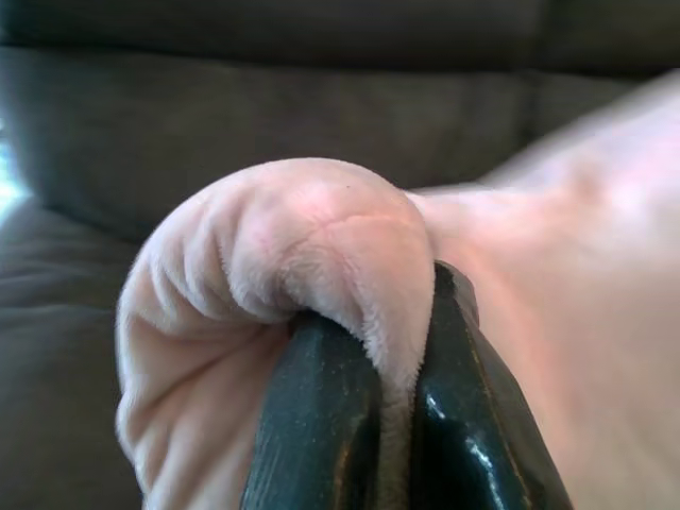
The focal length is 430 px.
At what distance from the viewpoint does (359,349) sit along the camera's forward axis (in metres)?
0.061

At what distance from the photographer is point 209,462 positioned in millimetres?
102

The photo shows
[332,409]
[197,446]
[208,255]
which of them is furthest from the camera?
[197,446]

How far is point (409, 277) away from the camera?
6.3 centimetres

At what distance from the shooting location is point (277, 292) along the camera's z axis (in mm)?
68

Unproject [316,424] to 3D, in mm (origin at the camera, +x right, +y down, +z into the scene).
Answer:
(-3, 22, 53)

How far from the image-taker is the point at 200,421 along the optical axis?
0.103m

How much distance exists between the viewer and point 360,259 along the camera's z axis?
61 millimetres

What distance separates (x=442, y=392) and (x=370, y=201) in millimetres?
31

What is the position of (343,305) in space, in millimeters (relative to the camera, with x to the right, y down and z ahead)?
(0, 8, 61)

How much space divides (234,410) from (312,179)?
0.204 feet

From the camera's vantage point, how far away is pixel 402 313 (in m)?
0.060

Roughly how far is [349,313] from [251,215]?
0.026 meters

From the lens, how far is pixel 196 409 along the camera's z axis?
104 mm

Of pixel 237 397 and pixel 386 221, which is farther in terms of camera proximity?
pixel 237 397

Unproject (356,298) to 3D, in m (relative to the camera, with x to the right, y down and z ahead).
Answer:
(0.002, 0.007, 0.061)

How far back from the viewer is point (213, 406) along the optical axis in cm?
10.4

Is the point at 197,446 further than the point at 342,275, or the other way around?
the point at 197,446

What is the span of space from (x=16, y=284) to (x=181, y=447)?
42.7 centimetres

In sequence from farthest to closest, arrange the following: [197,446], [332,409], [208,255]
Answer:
1. [197,446]
2. [208,255]
3. [332,409]

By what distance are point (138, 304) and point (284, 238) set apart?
0.048m

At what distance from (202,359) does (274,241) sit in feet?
0.167

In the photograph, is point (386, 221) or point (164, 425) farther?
point (164, 425)
